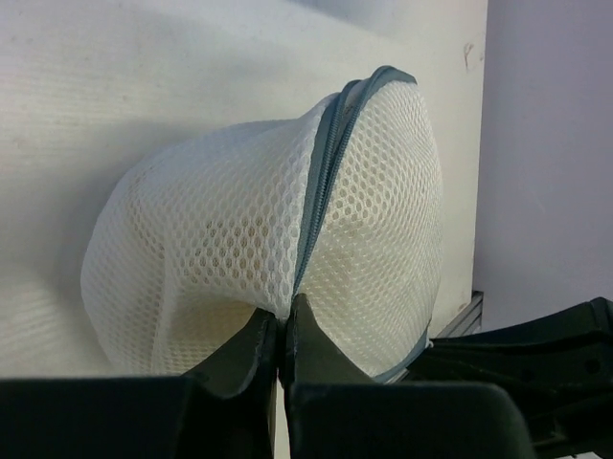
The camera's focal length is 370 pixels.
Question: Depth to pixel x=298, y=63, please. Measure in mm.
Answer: 293 millimeters

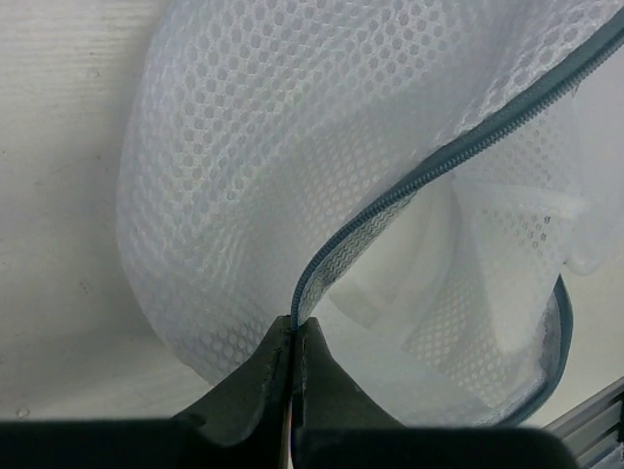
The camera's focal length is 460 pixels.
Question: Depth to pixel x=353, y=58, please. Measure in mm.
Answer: 165 millimeters

